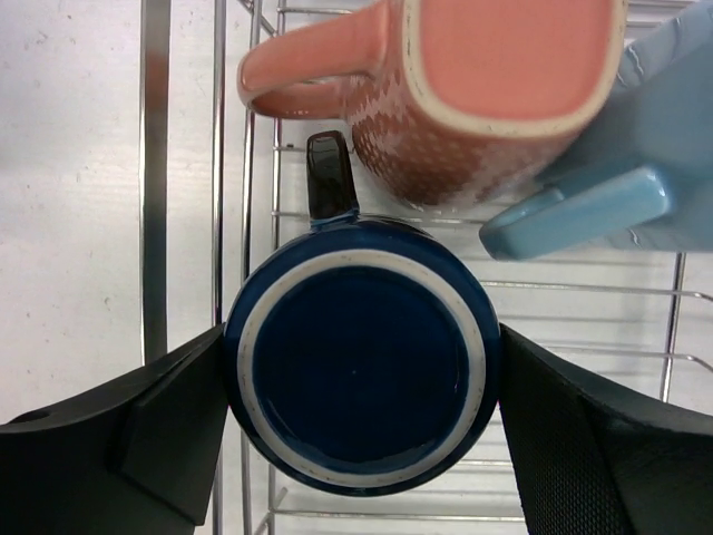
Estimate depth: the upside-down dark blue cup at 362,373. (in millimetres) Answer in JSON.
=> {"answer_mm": 121}
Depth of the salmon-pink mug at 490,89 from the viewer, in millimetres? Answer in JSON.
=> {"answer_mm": 98}
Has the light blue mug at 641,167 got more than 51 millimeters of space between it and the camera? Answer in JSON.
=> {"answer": true}
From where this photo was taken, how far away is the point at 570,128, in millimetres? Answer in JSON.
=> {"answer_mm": 99}
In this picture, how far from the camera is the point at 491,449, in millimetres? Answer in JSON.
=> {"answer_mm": 245}
